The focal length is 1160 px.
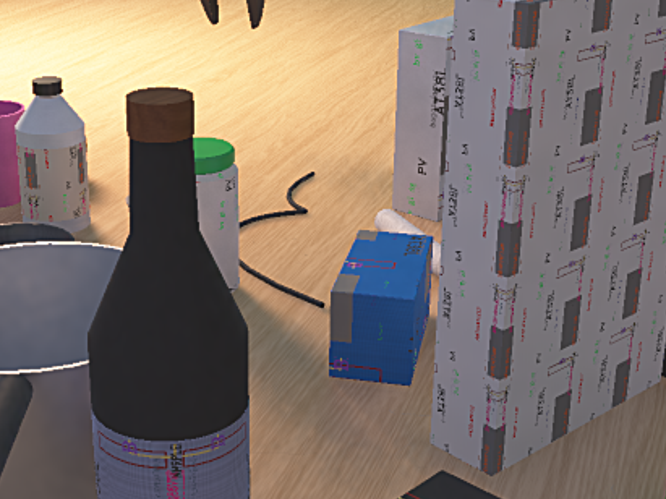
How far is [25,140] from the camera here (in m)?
1.118

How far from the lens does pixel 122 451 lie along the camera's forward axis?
20.86 inches

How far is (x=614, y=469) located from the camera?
790 mm

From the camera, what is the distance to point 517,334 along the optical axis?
0.747 metres

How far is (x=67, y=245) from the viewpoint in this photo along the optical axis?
2.723 feet

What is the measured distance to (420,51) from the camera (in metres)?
1.156

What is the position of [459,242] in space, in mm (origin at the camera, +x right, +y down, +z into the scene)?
(79, -5, 742)

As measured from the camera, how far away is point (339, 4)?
2.330 metres

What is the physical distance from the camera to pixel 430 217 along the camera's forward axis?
120.9cm

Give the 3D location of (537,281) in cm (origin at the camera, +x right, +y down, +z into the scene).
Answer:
(12.8, 2.0, 74.5)

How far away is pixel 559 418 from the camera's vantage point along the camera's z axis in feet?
2.671

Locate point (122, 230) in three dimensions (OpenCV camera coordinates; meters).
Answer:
(-0.214, -0.019, 1.166)
